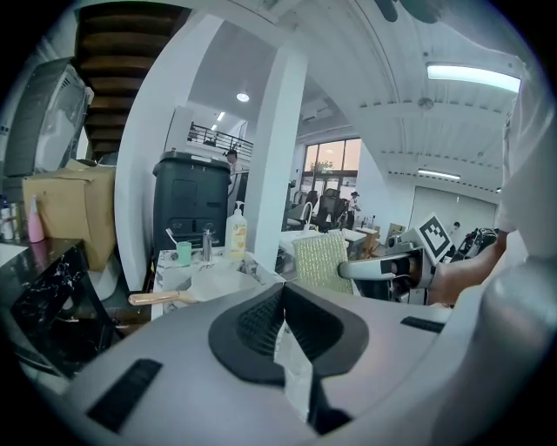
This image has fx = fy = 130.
<question>please estimate depth for point column 243, row 145
(Unit: metres) No need to be exact. Answer in JSON.</question>
<answer>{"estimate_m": 5.60}</answer>
<question>Looking at this photo, what's the depth of the pan at pixel column 209, row 283 in metres? No need to be exact. Answer in JSON.</question>
<answer>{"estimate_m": 0.55}</answer>
<question>Is the scrubber at pixel column 322, row 261 more distant from the camera than 0.3 metres? Answer in JSON.</question>
<answer>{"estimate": false}</answer>
